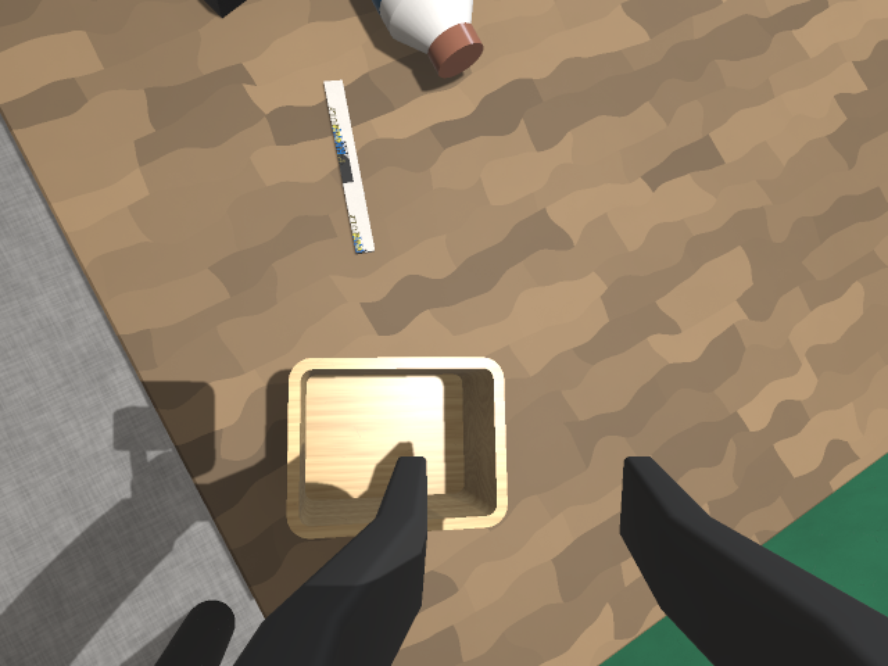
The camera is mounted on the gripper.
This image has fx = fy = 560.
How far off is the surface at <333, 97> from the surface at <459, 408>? around 199 mm
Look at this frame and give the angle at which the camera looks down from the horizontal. around 77 degrees
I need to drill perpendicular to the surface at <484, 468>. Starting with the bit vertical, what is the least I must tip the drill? around 90 degrees
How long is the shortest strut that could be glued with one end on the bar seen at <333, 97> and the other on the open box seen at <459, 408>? around 66 mm
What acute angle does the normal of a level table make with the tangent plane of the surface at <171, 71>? around 90 degrees
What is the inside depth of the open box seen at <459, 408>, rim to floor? around 65 mm
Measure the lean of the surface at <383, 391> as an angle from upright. around 90 degrees
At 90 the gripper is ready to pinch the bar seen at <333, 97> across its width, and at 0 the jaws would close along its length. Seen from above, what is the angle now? around 79 degrees
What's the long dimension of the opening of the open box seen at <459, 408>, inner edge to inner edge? around 88 mm
